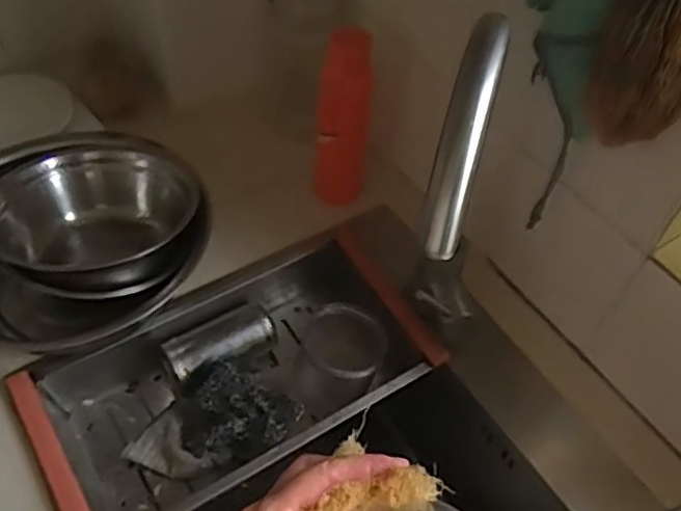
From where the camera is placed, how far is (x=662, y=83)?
44.1 centimetres

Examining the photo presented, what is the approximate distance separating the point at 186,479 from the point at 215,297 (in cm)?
18.4

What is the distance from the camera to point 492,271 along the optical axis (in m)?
0.75

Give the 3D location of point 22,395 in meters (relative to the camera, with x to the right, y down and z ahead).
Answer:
(-0.290, 0.127, 0.618)

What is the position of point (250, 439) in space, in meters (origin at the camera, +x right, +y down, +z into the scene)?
(-0.084, 0.172, 0.632)

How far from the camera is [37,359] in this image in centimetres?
66.5

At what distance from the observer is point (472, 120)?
0.36 m

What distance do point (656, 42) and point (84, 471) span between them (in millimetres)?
589

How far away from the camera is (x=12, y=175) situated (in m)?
0.69

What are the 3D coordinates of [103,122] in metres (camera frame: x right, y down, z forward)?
(-0.305, -0.172, 0.871)

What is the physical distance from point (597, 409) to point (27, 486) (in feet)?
1.80

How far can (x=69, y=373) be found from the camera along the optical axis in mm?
659

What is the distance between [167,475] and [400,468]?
1.184 feet

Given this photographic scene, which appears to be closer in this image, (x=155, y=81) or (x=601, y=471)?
(x=601, y=471)

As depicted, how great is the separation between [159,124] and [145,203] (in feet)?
0.82

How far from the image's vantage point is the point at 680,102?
18.24 inches

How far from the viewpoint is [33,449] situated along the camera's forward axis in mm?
596

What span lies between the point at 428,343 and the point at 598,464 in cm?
22.9

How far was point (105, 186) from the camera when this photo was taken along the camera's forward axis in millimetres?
718

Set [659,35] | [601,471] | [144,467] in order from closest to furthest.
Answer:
1. [659,35]
2. [144,467]
3. [601,471]

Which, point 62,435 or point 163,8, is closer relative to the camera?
point 62,435

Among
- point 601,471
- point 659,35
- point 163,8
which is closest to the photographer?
point 659,35
